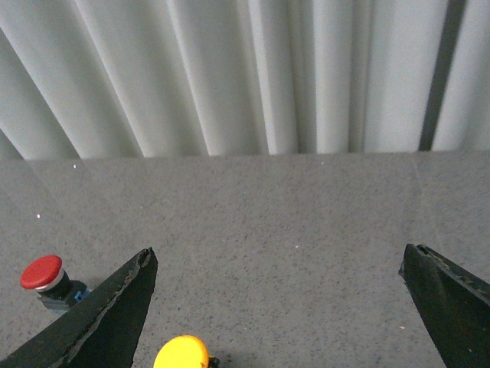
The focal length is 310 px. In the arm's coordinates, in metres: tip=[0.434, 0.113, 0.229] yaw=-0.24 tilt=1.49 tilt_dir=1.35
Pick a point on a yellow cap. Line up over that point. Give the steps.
Yellow cap: pixel (184, 352)
Where the gripper would land: below the image
Error right in the image ~ -0.077 m
Error up in the image ~ 0.040 m
Image right, in the arm's axes = (cos(yaw), sin(yaw)) = (cos(-0.24), sin(-0.24)) = (0.971, -0.238)
Image up, in the arm's axes = (-sin(yaw), cos(yaw)) = (0.238, 0.971)
Move = error right * image right + error up * image up = -0.077 * (0.971, -0.238) + 0.040 * (0.238, 0.971) = (-0.065, 0.057) m
Target = tip + move = (0.434, 0.113) + (-0.065, 0.057) = (0.369, 0.170) m
Distance to move = sqrt((-0.065)**2 + 0.057**2) = 0.086 m
Already lined up (within 0.02 m)? 0.086 >= 0.02, so no
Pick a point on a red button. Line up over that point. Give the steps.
Red button: pixel (43, 270)
Where the gripper would land: below the image
Error right in the image ~ -0.239 m
Error up in the image ~ 0.131 m
Image right, in the arm's axes = (cos(yaw), sin(yaw)) = (cos(-0.24), sin(-0.24)) = (0.971, -0.238)
Image up, in the arm's axes = (-sin(yaw), cos(yaw)) = (0.238, 0.971)
Move = error right * image right + error up * image up = -0.239 * (0.971, -0.238) + 0.131 * (0.238, 0.971) = (-0.201, 0.184) m
Target = tip + move = (0.434, 0.113) + (-0.201, 0.184) = (0.233, 0.297) m
Distance to move = sqrt((-0.201)**2 + 0.184**2) = 0.273 m
Already lined up (within 0.02 m)? 0.273 >= 0.02, so no
